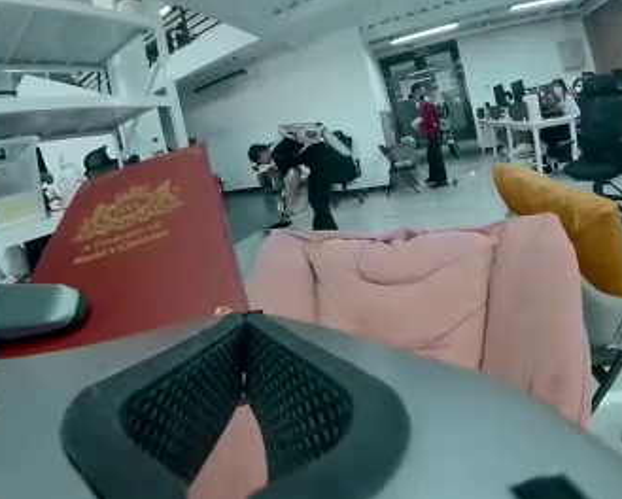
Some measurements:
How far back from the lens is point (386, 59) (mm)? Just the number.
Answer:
4586
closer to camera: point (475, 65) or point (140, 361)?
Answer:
point (140, 361)
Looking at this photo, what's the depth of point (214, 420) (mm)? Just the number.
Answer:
101
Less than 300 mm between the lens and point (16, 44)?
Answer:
no
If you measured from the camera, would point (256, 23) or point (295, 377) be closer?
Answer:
point (295, 377)
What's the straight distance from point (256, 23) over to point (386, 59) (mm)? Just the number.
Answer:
2877
